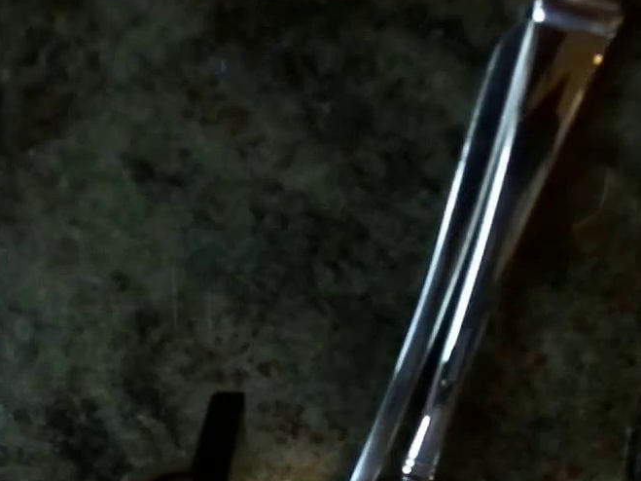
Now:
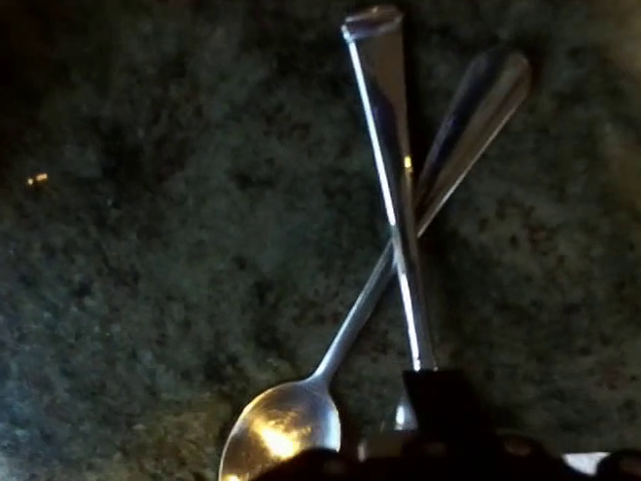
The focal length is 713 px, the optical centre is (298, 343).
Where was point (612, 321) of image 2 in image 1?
[586, 447]
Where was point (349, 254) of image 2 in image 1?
[272, 300]
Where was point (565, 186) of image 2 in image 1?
[566, 267]
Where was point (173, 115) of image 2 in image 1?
[57, 57]
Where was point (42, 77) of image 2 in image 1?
out of view
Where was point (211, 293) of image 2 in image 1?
[73, 314]
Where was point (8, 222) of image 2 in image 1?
out of view
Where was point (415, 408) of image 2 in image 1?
on the gripper
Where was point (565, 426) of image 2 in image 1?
out of view
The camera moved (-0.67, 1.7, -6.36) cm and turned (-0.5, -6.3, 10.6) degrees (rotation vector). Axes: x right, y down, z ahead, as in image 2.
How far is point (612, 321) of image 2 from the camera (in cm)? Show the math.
Same point in image 1: (586, 447)
Lens distortion: small
Without the rotation = (586, 447) rotated by (0.5, 6.3, -10.6) degrees = (696, 381)
Disparity in x = 696 − 612 = 84 px
Pixels from centre = 696 − 298 = 398 px
Depth = (focal length × move right − pixels from centre × move ahead) ÷ disparity = (713 × (-0.67) − 398 × (-6.36)) ÷ 84 = (-477.71 − (-2531.28)) ÷ 84 = 2053.57 ÷ 84 = 24.4 cm
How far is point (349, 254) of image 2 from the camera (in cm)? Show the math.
Same point in image 1: (272, 300)
Lens distortion: small
Without the rotation = (272, 300) rotated by (0.5, 6.3, -10.6) degrees = (342, 292)
Disparity in y = 292 − 254 = 38 px
Pixels from centre = 292 − 343 = -51 px
Depth = (focal length × move down − pixels from centre × move ahead) ÷ disparity = (713 × 1.7 − (-51) × (-6.36)) ÷ 38 = (1212.1 − 324.36) ÷ 38 = 887.74 ÷ 38 = 23.4 cm
